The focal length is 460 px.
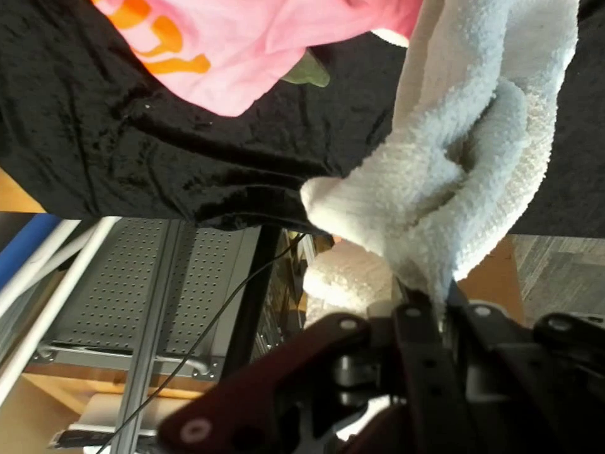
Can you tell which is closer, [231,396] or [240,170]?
[231,396]

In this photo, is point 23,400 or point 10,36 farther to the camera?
point 23,400

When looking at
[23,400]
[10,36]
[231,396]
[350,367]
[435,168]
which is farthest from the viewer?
[23,400]

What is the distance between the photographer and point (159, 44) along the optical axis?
33.2 centimetres

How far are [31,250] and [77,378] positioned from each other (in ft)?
1.255

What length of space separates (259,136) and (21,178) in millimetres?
384

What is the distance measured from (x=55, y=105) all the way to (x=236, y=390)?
59.6cm

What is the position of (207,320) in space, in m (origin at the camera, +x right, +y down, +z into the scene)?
(-0.273, 0.272, 1.365)

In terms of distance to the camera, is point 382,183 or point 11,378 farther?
point 11,378

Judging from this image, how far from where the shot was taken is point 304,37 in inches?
13.94

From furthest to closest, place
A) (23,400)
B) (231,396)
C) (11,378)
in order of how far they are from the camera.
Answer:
(23,400) → (11,378) → (231,396)

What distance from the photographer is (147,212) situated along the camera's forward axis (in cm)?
73.3

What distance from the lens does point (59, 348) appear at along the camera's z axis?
1.267m

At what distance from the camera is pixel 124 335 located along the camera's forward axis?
4.154 ft

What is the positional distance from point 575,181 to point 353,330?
0.532 m

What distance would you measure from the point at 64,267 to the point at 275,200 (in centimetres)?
98.3

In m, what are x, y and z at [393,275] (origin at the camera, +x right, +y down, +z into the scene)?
(0.031, 0.017, 0.154)

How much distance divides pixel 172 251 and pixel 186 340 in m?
0.258

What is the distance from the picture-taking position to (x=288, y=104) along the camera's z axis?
1.715 feet

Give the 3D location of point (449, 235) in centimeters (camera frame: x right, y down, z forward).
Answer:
(4.6, 0.3, 14.1)

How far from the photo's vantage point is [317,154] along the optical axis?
22.59 inches

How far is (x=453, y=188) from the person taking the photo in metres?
0.148

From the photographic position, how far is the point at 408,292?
0.141 meters
